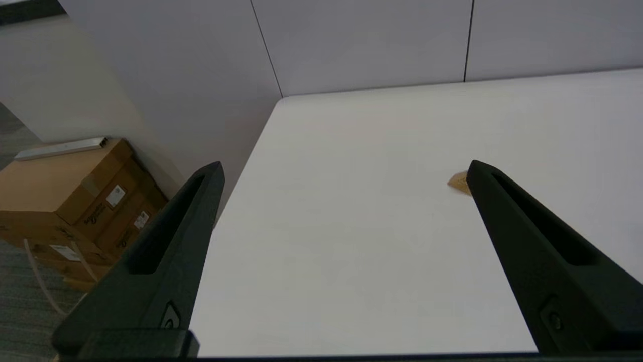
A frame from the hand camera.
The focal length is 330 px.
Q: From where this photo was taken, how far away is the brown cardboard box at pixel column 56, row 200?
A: 89.1 centimeters
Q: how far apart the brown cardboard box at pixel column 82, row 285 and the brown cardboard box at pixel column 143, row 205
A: 48.7 centimeters
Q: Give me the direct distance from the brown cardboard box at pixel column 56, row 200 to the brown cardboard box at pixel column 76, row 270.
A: 42.1 centimeters
